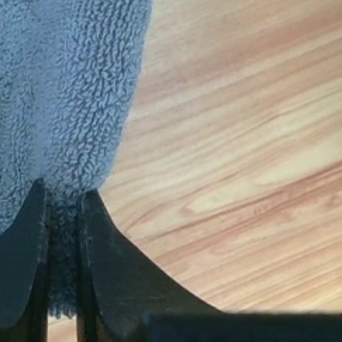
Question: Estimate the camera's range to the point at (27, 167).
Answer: Somewhere near 5.5 in.

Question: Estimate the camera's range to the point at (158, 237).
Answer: Somewhere near 8.4 in.

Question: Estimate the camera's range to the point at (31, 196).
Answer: Somewhere near 5.1 in.

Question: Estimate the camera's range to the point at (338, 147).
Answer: Somewhere near 8.9 in.

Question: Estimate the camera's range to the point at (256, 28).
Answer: Somewhere near 7.9 in.

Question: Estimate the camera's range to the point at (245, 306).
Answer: Somewhere near 9.3 in.

